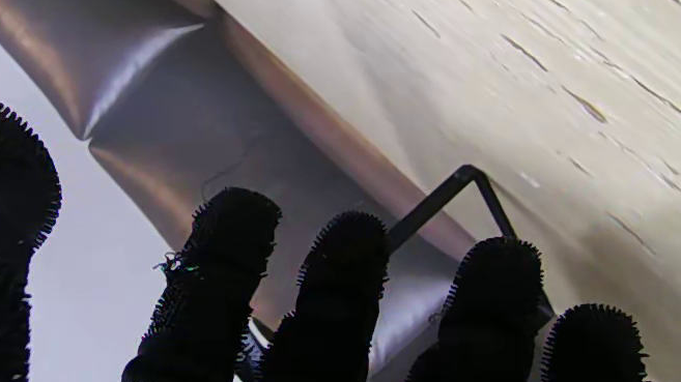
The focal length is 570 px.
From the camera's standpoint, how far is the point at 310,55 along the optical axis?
507 millimetres

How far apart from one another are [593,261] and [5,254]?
1.138 feet

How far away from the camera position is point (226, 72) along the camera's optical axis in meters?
0.61

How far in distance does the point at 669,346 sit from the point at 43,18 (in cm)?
67.9

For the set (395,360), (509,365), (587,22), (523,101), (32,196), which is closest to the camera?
(32,196)

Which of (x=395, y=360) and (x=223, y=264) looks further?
(x=395, y=360)

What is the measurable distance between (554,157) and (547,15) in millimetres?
99

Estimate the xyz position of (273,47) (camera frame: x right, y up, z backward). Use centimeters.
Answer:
(-7.4, 15.4, -59.7)

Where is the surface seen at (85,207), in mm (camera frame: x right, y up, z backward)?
(-282, -19, -592)

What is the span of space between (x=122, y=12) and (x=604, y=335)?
2.101ft

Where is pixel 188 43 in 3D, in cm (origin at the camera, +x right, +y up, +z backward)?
(-17.3, 16.7, -61.8)

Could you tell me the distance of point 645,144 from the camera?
0.23 meters

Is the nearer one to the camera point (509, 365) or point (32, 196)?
point (32, 196)

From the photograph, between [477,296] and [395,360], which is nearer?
[477,296]

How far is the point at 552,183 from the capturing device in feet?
1.05

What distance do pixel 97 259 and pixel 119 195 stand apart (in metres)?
0.07

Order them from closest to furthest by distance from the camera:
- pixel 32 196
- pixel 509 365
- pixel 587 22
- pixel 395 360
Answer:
pixel 32 196 → pixel 509 365 → pixel 587 22 → pixel 395 360

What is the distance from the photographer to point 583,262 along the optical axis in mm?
372

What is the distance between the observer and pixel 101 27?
0.63 metres

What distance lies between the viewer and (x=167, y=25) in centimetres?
62.3

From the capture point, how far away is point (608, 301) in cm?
38.6

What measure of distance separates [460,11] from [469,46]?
22 mm

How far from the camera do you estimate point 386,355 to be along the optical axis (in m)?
0.52
